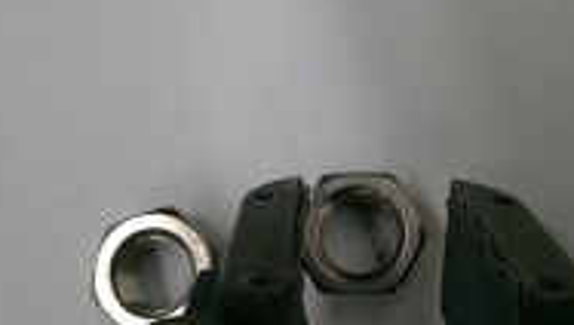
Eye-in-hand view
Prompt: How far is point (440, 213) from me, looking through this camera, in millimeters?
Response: Roughly 120 millimeters.

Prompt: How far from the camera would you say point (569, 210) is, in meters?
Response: Around 0.118 meters.

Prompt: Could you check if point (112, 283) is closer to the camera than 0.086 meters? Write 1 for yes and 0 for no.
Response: 0

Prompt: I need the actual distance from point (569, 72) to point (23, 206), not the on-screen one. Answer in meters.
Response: Around 0.107 meters, point to point.

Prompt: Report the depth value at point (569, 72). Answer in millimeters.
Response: Roughly 124 millimeters from the viewpoint.

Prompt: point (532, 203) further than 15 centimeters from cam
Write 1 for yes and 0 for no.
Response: 0

